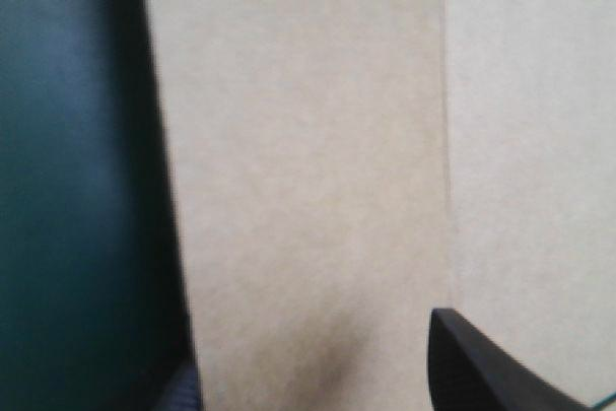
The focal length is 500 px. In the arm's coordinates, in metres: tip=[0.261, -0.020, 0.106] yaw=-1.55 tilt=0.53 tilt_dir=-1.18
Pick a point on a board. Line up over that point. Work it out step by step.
Board: pixel (305, 203)
Going straight down, the gripper lands at: (325, 348)
Offset right in the image ≈ -0.003 m
Offset up in the image ≈ 0.035 m
Image right, in the arm's axes = (cos(yaw), sin(yaw)) = (cos(-1.55), sin(-1.55)) = (0.021, -1.000)
Image up, in the arm's axes = (-sin(yaw), cos(yaw)) = (1.000, 0.021)
Move = offset right * image right + offset up * image up = -0.003 * (0.021, -1.000) + 0.035 * (1.000, 0.021) = (0.035, 0.004) m
New position = tip + move = (0.261, -0.020) + (0.035, 0.004) = (0.296, -0.016) m
Distance to move = sqrt(0.035^2 + 0.004^2) = 0.035 m
Lined up before the move (within 0.02 m)? 0.035 >= 0.02, so no
